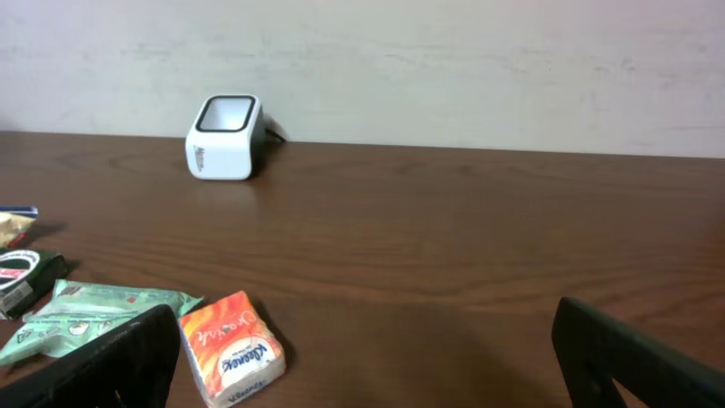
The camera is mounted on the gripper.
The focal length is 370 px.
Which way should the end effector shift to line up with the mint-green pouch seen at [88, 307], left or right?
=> Left.
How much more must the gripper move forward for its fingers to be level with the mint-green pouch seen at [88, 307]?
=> 14.4 cm more.
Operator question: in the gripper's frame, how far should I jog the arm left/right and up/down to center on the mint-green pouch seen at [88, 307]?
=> Move 20.5 cm to the left and 11.5 cm down.
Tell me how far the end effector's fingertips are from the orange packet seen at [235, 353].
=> Looks like 17.6 cm.
